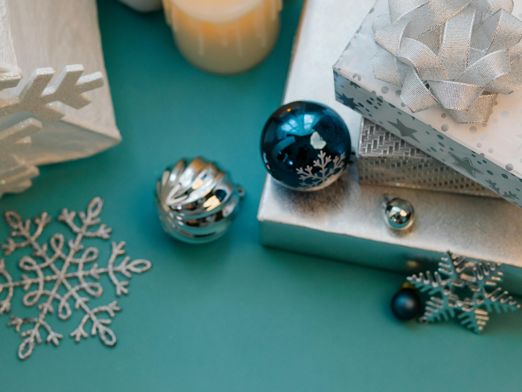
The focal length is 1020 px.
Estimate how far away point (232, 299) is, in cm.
66.0
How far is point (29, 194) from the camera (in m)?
0.68
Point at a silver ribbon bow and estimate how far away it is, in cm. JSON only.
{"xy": [452, 47], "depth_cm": 54.2}
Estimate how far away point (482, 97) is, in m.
0.55
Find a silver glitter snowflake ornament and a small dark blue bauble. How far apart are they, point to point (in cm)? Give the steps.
Silver glitter snowflake ornament: at (59, 277), depth ≈ 66.0 cm
Small dark blue bauble: at (305, 146), depth ≈ 60.1 cm
Gap in the image plane ≈ 18.1 cm
Depth gap = 66.0 − 60.1 = 5.9 cm
Distance = √(gap in the image plane² + depth gap²) = √(18.1² + 5.9²) = 19.0 cm
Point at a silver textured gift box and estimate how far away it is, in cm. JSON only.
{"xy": [461, 220], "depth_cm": 64.2}
